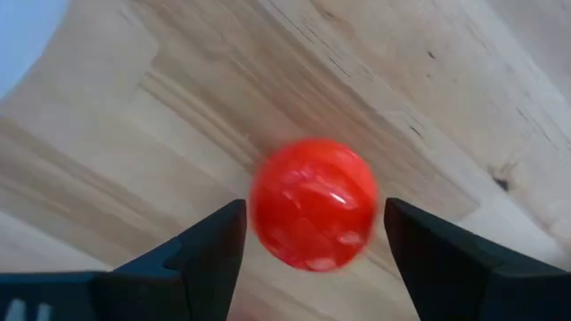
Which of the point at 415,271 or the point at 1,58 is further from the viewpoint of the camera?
the point at 1,58

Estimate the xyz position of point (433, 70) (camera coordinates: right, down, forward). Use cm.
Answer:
(6.4, -3.9, 12.5)

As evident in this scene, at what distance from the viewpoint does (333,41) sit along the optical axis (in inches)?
4.75

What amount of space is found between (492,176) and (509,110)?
1.37 inches

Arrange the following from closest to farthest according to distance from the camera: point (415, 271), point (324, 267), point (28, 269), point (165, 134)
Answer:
point (415, 271) < point (324, 267) < point (165, 134) < point (28, 269)

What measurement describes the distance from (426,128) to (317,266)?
0.082m

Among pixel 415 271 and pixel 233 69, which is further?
pixel 233 69

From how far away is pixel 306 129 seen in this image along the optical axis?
0.137 m

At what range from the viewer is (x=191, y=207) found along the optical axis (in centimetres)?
15.6

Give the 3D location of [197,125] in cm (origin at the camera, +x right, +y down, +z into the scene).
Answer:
(-4.1, -1.6, 13.6)

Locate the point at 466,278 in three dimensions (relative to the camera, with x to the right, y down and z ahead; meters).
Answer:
(0.040, 0.026, 0.063)

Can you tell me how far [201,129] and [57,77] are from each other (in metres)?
0.065

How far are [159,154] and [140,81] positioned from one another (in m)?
0.035

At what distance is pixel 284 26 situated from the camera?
0.117m

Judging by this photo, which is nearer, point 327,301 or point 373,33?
point 373,33

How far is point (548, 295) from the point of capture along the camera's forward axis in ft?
0.148

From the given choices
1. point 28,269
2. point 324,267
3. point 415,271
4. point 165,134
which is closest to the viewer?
point 415,271

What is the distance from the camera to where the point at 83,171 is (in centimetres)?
14.7

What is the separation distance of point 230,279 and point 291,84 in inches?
3.22

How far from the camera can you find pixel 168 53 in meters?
0.122

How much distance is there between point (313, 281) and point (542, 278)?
145mm

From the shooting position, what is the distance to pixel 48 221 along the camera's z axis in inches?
6.30

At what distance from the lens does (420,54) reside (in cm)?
12.2
